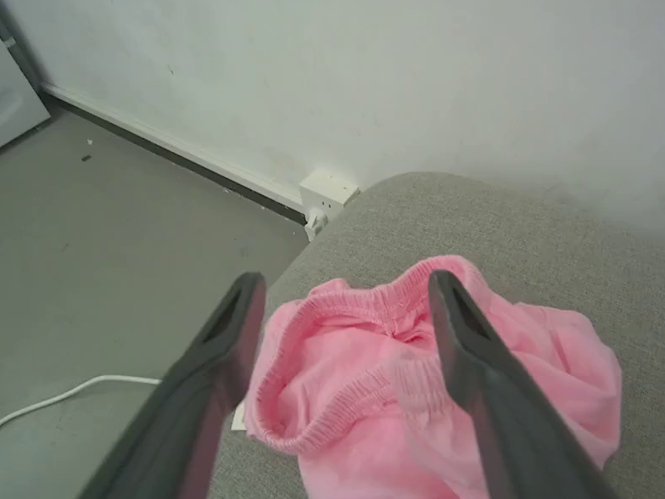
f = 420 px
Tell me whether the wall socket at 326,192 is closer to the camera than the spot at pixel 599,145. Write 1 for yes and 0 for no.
0
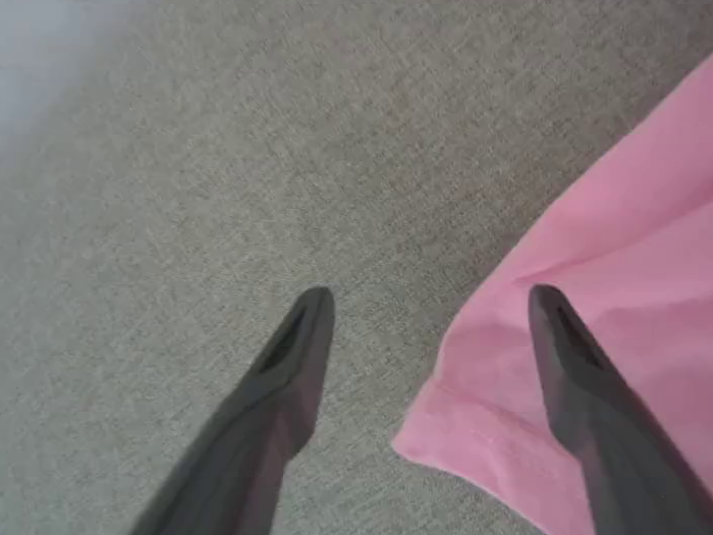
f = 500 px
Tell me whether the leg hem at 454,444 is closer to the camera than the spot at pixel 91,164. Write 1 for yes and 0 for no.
1
